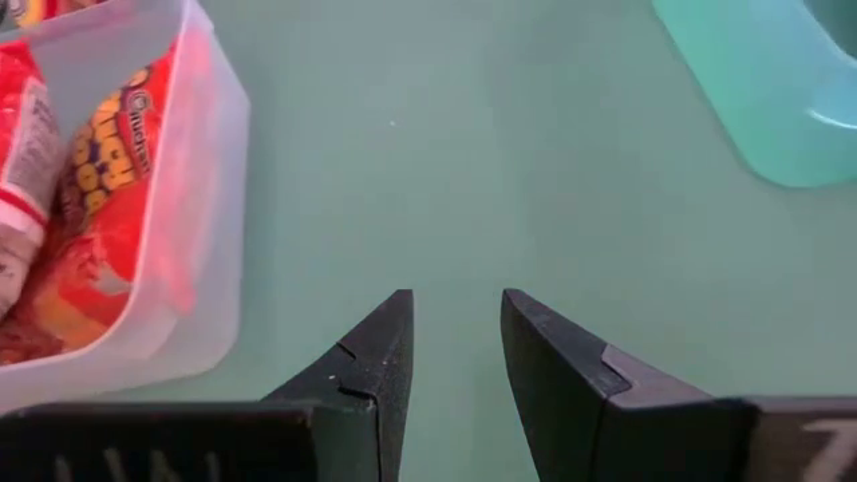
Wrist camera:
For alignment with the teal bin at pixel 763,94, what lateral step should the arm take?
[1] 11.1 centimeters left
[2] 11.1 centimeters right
[2]
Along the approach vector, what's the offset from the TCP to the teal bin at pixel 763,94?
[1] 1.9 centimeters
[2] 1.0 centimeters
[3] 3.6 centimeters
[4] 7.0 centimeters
[4]
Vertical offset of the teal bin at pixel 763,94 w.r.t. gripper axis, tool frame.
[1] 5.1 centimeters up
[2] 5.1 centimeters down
[1]
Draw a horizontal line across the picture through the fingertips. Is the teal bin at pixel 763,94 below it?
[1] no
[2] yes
[1]
